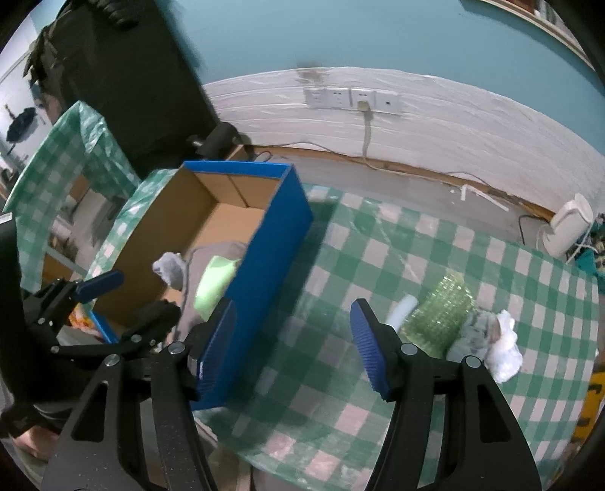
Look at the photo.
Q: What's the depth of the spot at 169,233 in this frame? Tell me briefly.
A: The spot at 169,233 is at a depth of 369 mm.
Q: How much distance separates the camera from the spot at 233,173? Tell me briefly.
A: The spot at 233,173 is at a depth of 329 mm.
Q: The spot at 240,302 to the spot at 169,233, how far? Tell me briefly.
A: Taking depth into account, the spot at 240,302 and the spot at 169,233 are 230 mm apart.
